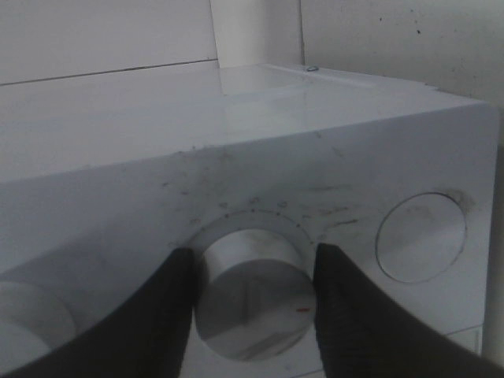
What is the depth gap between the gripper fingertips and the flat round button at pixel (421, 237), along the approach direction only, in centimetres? 2.1 centimetres
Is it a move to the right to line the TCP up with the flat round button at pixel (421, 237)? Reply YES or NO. YES
